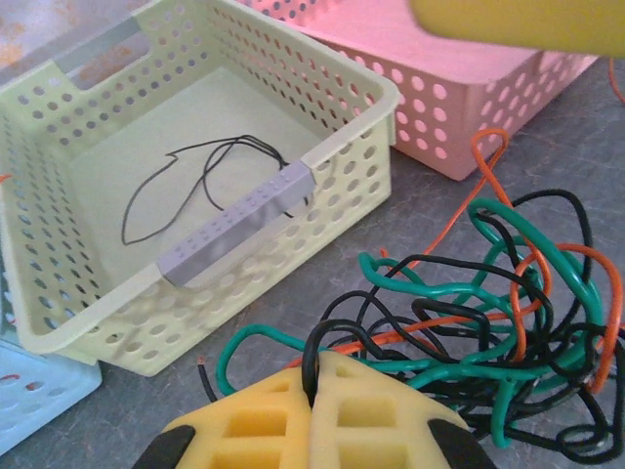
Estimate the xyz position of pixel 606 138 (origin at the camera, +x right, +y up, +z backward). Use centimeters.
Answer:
(19.2, 6.2, -24.5)

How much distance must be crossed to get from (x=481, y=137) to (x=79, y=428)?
0.289 metres

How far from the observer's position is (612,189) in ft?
0.733

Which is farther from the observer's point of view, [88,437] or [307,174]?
[88,437]

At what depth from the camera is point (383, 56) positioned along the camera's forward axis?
0.215m

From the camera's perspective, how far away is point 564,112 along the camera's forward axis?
0.265 m

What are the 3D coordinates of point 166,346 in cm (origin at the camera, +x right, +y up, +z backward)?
(-7.8, -6.1, -21.2)

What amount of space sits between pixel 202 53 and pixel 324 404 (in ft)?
1.330

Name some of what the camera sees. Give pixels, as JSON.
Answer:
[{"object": "black strand", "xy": [311, 357]}]

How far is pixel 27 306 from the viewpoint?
174 mm

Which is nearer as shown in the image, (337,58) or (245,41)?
(337,58)

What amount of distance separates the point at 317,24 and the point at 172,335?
1.184ft

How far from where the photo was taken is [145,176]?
0.335m

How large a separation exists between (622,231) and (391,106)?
147mm

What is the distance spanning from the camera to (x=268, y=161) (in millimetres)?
306

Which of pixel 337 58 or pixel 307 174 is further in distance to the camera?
pixel 337 58

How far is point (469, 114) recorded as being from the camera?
0.202m

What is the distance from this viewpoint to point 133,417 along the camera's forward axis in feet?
0.709
